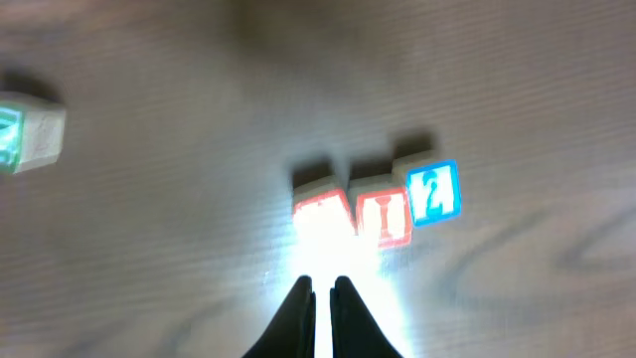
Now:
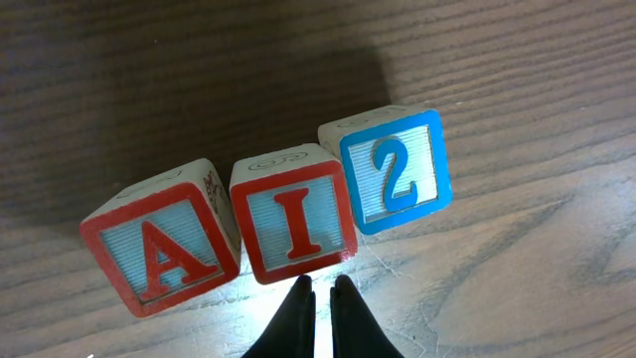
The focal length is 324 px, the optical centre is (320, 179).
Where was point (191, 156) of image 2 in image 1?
[325, 180]
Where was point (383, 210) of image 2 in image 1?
[425, 215]
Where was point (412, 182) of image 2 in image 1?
[441, 201]
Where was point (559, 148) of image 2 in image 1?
[539, 183]
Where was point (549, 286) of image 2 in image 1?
[533, 271]
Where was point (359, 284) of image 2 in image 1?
[408, 257]
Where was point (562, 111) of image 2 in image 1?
[541, 161]
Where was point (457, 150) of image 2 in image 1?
[471, 182]
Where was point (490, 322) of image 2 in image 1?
[491, 291]
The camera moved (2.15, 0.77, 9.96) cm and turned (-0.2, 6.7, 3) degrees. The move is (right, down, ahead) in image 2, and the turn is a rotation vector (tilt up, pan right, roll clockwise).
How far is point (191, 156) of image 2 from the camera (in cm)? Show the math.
Same point in image 1: (325, 180)
Lens distortion: small
With the camera's turn undone = (325, 180) rotated by (0.2, -6.7, -3) degrees = (287, 180)
Disparity in x = 287 - 191 = 96 px
Pixels from centre = 287 - 320 = -33 px
Depth = (focal length × move right - pixels from centre × move ahead) / disparity = (324 × 2.15 - (-33) × 9.96) / 96 = (696.6 - (-328.68)) / 96 = 1025.28 / 96 = 10.7 cm
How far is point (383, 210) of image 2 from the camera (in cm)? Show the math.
Same point in image 1: (425, 215)
Lens distortion: small
With the camera's turn undone = (425, 215) rotated by (0.2, -6.7, -3) degrees = (386, 208)
Disparity in x = 386 - 383 = 3 px, too small to triangulate
Depth by eye ≈ 9.2 cm
